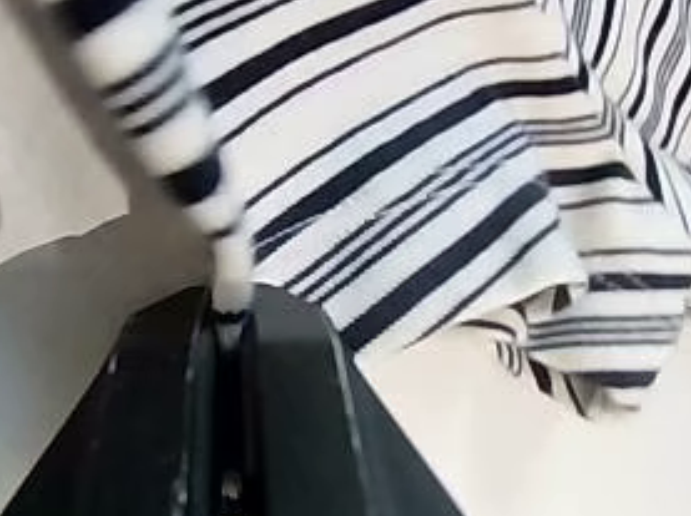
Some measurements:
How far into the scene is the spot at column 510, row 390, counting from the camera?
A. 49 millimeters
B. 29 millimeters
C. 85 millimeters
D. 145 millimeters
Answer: D
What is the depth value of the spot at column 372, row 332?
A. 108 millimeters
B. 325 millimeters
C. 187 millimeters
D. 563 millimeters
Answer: A
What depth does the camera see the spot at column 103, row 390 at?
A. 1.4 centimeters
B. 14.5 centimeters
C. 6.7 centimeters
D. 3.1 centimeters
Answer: C
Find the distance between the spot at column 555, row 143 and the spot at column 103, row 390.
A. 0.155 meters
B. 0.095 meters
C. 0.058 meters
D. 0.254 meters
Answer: B
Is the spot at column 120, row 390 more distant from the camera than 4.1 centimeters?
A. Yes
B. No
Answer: A
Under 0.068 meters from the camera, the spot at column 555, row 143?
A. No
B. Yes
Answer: A
